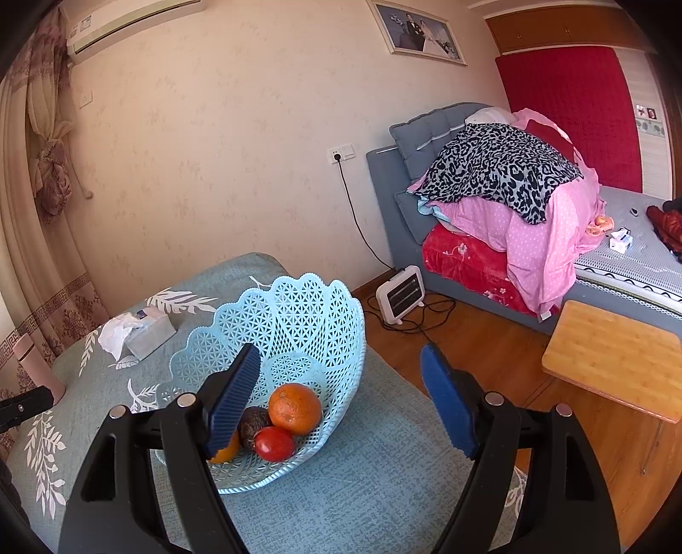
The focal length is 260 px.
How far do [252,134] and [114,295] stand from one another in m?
1.099

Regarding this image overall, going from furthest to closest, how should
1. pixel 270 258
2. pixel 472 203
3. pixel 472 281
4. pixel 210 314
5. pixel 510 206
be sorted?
pixel 472 281, pixel 472 203, pixel 510 206, pixel 270 258, pixel 210 314

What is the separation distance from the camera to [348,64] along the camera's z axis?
1.265 metres

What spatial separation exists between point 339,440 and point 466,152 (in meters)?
1.500

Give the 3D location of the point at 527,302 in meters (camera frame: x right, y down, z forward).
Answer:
(0.806, 0.098, 0.906)

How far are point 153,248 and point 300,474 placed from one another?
1294 millimetres

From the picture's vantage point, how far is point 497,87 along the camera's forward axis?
2067 mm

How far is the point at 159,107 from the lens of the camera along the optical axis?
0.862 m

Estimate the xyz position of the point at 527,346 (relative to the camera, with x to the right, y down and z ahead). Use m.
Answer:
(0.852, 0.302, 0.925)

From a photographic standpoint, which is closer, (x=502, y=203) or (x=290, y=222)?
(x=502, y=203)

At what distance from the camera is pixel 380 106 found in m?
1.450

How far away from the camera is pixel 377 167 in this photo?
148.7 centimetres

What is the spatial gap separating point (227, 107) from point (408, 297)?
4.604ft

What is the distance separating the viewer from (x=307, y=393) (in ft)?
0.563

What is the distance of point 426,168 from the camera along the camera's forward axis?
1.420m

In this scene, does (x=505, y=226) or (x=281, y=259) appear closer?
(x=505, y=226)

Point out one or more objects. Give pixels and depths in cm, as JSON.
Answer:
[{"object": "dark round fruit", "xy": [254, 424], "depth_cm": 16.6}, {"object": "small red fruit", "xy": [273, 444], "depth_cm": 14.3}]

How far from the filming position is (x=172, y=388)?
21.1 cm
